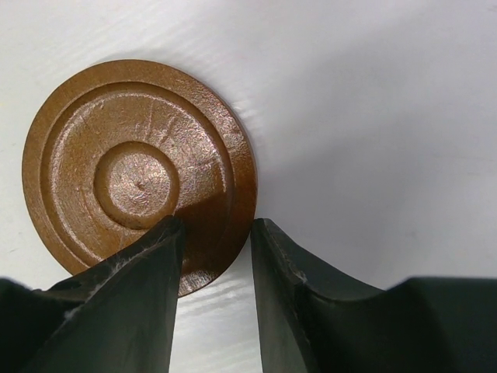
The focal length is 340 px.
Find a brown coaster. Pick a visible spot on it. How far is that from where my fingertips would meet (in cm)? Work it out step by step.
Where the fingertips would meet: at (217, 226), depth ≈ 14.9 cm
Brown coaster: at (139, 155), depth ≈ 14.6 cm
Ahead = object depth - fingertip depth = 14.6 - 14.9 = -0.3 cm
Right of the fingertips ≈ -3.4 cm
Down from the fingertips ≈ -3.1 cm
Distance = sqrt(ahead^2 + right^2 + down^2) = sqrt((-0.3)^2 + (-3.4)^2 + (-3.1)^2) = 4.6 cm
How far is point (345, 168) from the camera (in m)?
0.14
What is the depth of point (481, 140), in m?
0.13
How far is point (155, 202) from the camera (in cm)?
14.8
